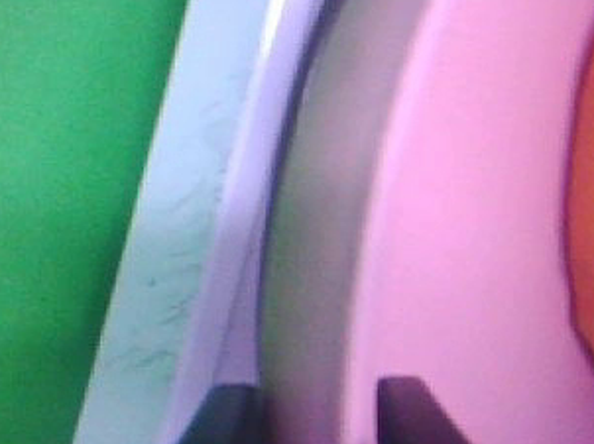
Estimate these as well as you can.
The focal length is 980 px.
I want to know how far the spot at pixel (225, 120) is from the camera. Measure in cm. Approximately 15.9 cm.
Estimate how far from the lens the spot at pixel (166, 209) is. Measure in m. The depth is 0.167 m.
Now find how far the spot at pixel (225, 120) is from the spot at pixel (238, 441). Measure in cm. Roughly 7.1 cm.
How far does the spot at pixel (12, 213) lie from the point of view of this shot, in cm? Its depth is about 18.6 cm.
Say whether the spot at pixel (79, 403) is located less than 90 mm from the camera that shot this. no
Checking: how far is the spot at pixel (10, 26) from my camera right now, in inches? Maybe 7.0 in.
